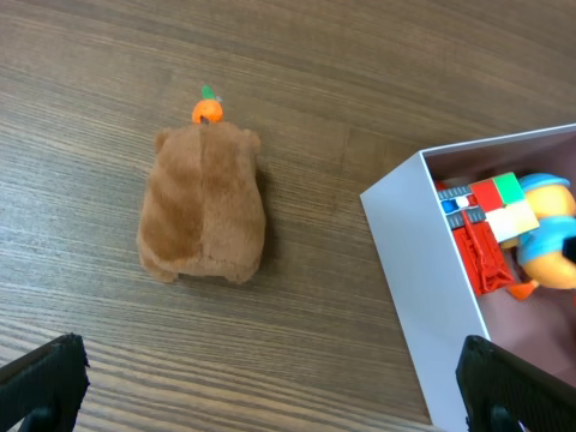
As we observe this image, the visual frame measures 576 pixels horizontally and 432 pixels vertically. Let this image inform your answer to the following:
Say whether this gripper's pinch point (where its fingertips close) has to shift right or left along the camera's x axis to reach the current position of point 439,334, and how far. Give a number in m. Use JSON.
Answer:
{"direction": "right", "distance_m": 0.106}

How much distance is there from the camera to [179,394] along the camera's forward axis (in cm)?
26.1

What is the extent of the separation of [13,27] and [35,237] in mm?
178

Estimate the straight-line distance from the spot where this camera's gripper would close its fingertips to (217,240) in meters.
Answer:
0.130

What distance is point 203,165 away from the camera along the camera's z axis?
217 millimetres

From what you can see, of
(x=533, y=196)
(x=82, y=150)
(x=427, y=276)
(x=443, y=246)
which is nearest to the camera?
(x=443, y=246)

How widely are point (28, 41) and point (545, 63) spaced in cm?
52.4

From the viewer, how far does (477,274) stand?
0.269 metres

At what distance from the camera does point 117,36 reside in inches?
12.79

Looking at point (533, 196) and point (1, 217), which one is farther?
point (533, 196)

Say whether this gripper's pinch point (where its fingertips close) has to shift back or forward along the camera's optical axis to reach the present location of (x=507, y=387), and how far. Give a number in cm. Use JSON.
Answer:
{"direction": "back", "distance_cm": 1.8}

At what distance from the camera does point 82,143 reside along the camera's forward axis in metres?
0.292

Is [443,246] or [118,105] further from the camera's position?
[118,105]

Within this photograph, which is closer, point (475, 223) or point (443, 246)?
point (443, 246)

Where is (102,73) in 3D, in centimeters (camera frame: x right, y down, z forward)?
(-15.2, -11.6, 31.2)

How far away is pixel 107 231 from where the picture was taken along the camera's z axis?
27.8 centimetres

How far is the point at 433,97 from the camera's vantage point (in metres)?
0.393

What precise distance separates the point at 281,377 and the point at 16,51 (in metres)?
0.326

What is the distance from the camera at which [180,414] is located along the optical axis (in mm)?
257

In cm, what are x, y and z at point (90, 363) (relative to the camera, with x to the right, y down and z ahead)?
(-13.1, 9.8, 25.2)

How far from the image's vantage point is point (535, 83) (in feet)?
1.432

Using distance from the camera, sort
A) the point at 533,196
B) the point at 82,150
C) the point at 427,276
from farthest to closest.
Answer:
the point at 533,196, the point at 82,150, the point at 427,276

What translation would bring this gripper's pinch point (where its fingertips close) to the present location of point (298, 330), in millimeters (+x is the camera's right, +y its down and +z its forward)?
(12, 52, 198)

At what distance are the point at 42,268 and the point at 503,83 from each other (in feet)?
1.534

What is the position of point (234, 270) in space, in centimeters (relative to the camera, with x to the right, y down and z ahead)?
(-3.3, 3.3, 23.5)

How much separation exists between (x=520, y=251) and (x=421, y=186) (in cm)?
12.9

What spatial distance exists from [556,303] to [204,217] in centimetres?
33.0
